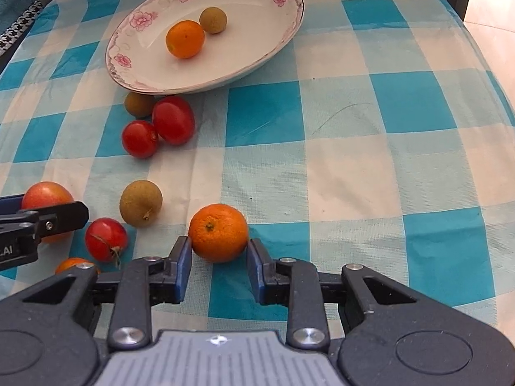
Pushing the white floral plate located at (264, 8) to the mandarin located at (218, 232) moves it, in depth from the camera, closer
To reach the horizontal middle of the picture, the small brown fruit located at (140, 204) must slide right.
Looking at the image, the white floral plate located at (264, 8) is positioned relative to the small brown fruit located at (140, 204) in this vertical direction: up.
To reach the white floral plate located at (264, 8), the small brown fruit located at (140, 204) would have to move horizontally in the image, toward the right.
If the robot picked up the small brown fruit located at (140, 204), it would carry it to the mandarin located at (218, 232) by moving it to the right in the frame.
